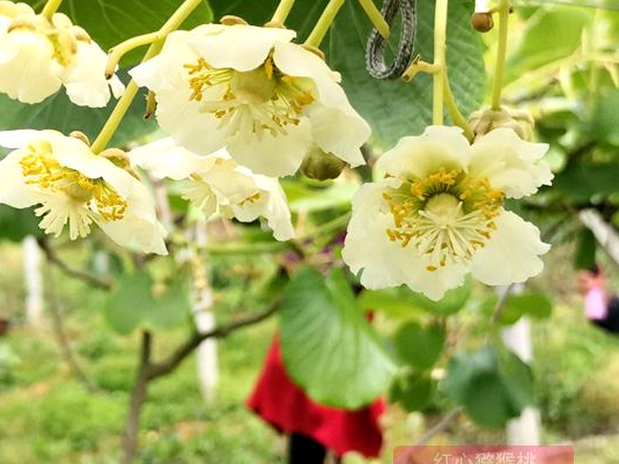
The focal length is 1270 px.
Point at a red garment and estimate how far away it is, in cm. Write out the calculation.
Location: (314, 414)
Edges: (257, 383), (381, 446)
Size in pixels = √((381 - 257)² + (446 - 383)²) = 139 px
Actual size ≈ 50.8 cm
Distance = focal length × actual size / size in pixels = 1270 × 50.8 / 139 = 464.1 cm
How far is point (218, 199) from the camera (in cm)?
178.7
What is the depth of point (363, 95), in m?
1.858
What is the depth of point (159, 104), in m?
1.660
